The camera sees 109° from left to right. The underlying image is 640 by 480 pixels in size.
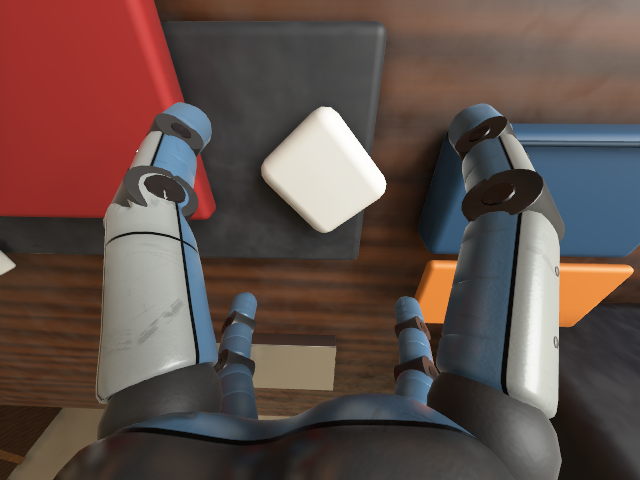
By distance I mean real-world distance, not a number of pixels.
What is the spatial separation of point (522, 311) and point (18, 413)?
301.1cm

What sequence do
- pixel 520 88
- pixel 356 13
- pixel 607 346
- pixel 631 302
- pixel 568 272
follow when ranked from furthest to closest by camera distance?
pixel 631 302 > pixel 607 346 > pixel 568 272 > pixel 520 88 > pixel 356 13

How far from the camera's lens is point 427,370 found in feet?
0.38

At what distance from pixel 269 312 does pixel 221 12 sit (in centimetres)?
39.0

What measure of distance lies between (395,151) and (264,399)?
2.423 feet

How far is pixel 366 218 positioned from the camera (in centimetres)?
29.2

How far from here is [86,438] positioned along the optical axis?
5.970 ft

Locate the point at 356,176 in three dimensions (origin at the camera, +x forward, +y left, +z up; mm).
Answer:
(206, -33, 57)

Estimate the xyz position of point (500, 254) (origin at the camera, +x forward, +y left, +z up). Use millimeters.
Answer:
(49, -39, -3)

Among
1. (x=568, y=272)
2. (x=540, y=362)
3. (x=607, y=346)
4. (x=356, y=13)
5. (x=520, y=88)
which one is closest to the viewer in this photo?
(x=540, y=362)

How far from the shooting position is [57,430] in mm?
1860

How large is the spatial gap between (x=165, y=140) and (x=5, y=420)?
114.76 inches

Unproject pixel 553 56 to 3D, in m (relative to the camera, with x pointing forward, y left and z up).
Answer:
(0.192, -0.195, 0.154)

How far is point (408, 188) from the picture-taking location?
10.46 inches

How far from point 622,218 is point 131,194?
1.236 ft

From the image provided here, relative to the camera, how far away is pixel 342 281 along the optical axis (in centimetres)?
36.2

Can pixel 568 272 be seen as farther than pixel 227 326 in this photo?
Yes

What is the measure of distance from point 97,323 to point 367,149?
598mm

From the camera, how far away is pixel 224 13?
18.3cm

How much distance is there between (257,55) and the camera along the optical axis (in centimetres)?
18.1

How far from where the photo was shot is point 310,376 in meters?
0.51

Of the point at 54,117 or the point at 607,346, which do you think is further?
the point at 607,346

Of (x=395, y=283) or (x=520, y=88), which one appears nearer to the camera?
(x=520, y=88)
